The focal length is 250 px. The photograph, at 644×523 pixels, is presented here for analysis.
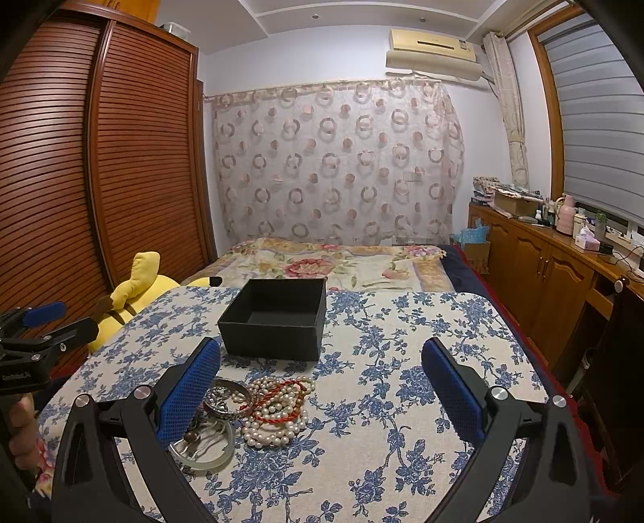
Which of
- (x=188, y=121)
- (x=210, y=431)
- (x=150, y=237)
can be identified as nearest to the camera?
(x=210, y=431)

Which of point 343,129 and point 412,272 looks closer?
point 412,272

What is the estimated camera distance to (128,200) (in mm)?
777

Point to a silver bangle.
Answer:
[228,398]

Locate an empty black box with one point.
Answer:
(276,320)

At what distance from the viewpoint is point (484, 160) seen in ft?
5.749

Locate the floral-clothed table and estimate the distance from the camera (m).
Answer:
(403,402), 0.229 m

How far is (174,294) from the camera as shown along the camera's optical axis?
0.489 m

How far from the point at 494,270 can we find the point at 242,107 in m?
2.567

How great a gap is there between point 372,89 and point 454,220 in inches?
54.85

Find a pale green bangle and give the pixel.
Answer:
[209,453]

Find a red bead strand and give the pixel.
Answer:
(276, 420)

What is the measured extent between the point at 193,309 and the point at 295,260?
99.3 centimetres

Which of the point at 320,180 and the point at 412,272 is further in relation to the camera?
the point at 320,180

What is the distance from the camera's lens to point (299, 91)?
1.776 metres

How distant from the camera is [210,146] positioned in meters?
2.020

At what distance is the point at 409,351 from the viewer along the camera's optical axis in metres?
0.302

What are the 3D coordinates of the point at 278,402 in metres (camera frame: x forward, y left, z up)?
(0.236, 0.044, -0.140)

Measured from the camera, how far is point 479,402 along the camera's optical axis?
0.192ft

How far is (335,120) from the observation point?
1.858m

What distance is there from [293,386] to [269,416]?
0.145ft

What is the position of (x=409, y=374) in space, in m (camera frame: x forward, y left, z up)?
(0.265, -0.106, -0.123)
